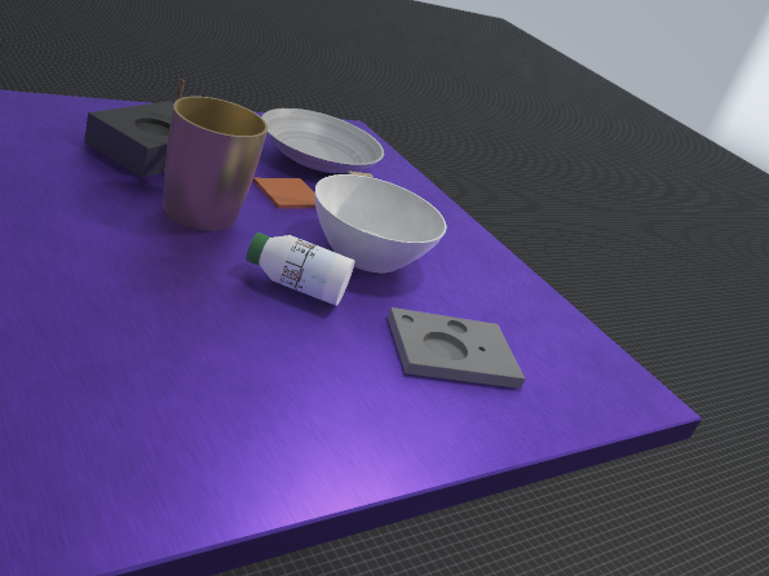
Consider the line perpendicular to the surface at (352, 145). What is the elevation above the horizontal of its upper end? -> ~52°
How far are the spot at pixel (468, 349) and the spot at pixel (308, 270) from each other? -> ~16.9 centimetres
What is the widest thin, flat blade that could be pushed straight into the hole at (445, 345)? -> ~4.4 centimetres
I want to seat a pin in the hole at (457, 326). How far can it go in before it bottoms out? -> ~0.5 centimetres
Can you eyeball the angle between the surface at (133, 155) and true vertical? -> ~0°
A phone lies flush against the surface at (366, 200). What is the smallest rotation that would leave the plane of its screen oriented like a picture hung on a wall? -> ~29°
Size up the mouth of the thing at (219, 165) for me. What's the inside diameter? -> ~8.8 centimetres
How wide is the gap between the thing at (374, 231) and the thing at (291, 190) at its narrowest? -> ~4.6 centimetres
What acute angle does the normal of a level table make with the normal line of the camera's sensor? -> ~61°
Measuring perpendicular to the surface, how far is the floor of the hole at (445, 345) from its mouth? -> ~0.8 centimetres
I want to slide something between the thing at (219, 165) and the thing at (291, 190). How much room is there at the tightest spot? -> ~5.8 centimetres
